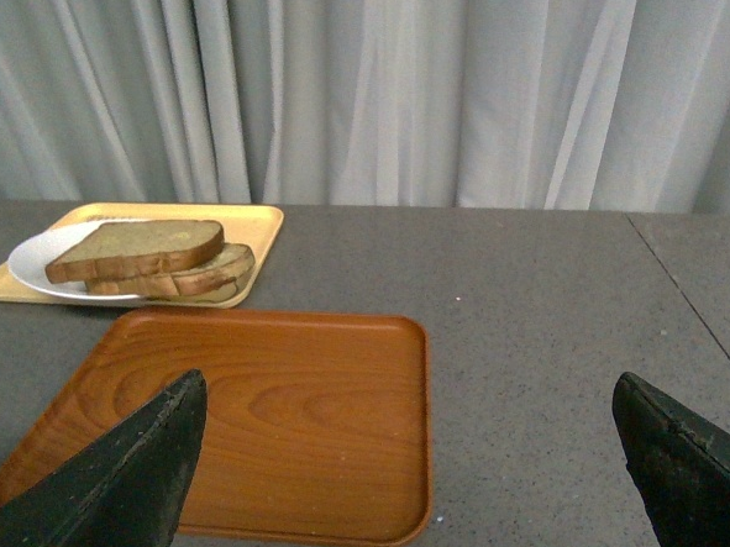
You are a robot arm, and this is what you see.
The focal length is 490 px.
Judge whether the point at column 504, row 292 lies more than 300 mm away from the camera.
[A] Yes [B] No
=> A
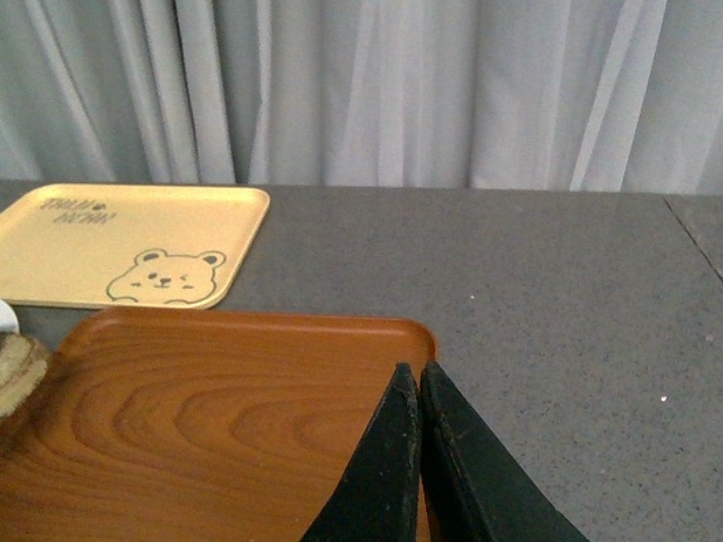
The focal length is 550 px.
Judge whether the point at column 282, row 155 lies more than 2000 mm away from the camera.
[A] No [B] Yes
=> A
